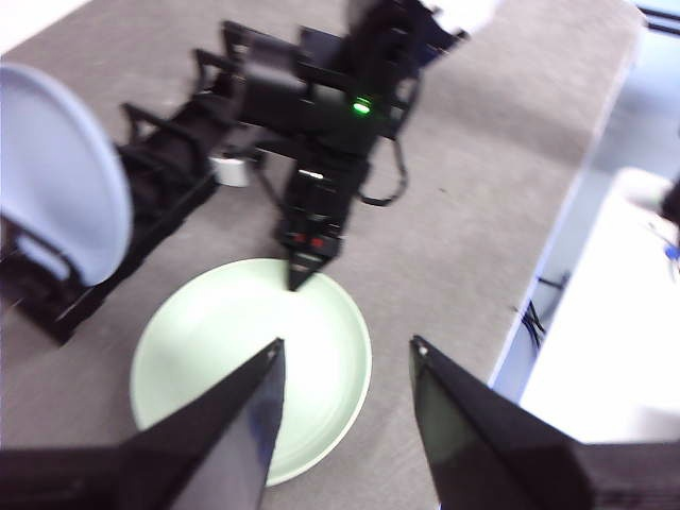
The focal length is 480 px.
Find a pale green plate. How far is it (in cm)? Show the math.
Position in the image: (235, 340)
Endpoints: (152, 316), (360, 409)
Apparent span = sqrt((360 - 152)^2 + (409 - 316)^2) = 228 px
Real span ≈ 20.5 cm
Depth = focal length * real span / apparent span = 480 * 20.5 / 228 = 43.2 cm
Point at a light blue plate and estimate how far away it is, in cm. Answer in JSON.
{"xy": [58, 171], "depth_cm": 43.9}
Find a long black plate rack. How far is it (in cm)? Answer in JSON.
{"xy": [171, 159], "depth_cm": 50.2}
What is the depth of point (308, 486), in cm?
38.7
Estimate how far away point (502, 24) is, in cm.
73.0
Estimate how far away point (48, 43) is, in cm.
71.5
